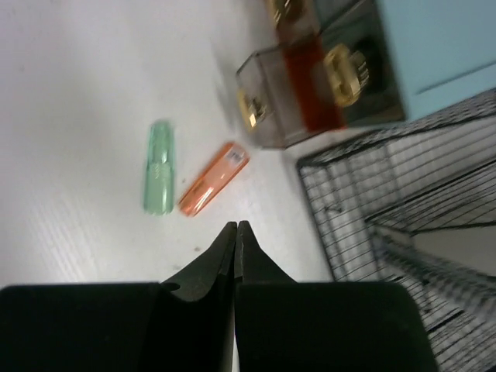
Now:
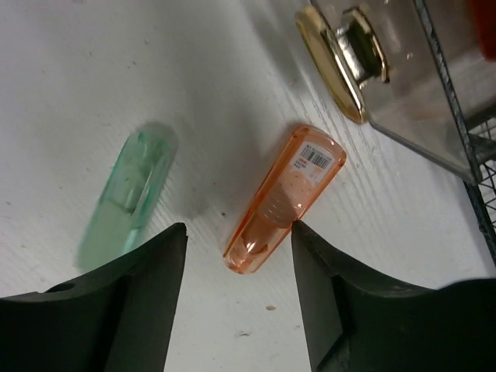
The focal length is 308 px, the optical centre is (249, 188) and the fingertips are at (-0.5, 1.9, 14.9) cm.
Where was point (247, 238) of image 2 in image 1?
[196, 193]
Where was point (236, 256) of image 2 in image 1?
[187, 204]
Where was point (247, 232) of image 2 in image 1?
[196, 189]
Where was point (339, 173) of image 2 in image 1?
[245, 170]
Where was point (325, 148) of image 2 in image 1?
[240, 152]
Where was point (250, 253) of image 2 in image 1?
[195, 203]
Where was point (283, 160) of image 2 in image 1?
[220, 154]
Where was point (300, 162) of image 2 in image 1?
[228, 156]
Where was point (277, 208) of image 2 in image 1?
[213, 178]
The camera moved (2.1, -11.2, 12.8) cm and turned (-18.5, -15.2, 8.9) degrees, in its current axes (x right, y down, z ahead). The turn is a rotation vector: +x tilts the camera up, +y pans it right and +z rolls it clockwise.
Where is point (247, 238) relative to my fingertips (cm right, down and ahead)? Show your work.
Match in image 1: (196, 193)
Lens distortion: small
Without the rotation = (196, 193) rotated by (18.5, 15.2, -8.9) degrees = (272, 93)
Shift in y = 93 − 238 = -145 px
Pixels from centre = 93 − 188 = -95 px
Depth = (focal length × move down − pixels from centre × move ahead) / shift = (308 × (-11.2) − (-95) × 12.8) / (-145) = (-3449.6 − (-1216)) / (-145) = -2233.6 / (-145) = 15.4 cm
Right of the camera = (x − centre x) × depth / focal length = (247 − 249) × 15.4 / 308 = -0.1 cm
Down from the camera = (y − centre y) × depth / focal length = (238 − 188) × 15.4 / 308 = 2.5 cm
From the fingertips = (right, down, depth) − fingertips = (-0.1, 2.5, 15.4) − (-0.5, 1.9, 14.9) = (0.4, 0.6, 0.5) cm
Between the fingers? yes
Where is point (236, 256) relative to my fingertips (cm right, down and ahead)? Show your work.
Match in image 1: (187, 204)
Lens distortion: small
Without the rotation = (187, 204) rotated by (18.5, 15.2, -8.9) degrees = (265, 106)
Shift in y = 106 − 256 = -150 px
Pixels from centre = 106 − 188 = -82 px
Depth = (focal length × move down − pixels from centre × move ahead) / shift = (308 × (-11.2) − (-82) × 12.8) / (-150) = (-3449.6 − (-1049.6)) / (-150) = -2400 / (-150) = 16.0 cm
Right of the camera = (x − centre x) × depth / focal length = (236 − 249) × 16.0 / 308 = -0.7 cm
Down from the camera = (y − centre y) × depth / focal length = (256 − 188) × 16.0 / 308 = 3.5 cm
From the fingertips = (right, down, depth) − fingertips = (-0.7, 3.5, 16.0) − (-0.5, 1.9, 14.9) = (-0.2, 1.6, 1.1) cm
Between the fingers? no
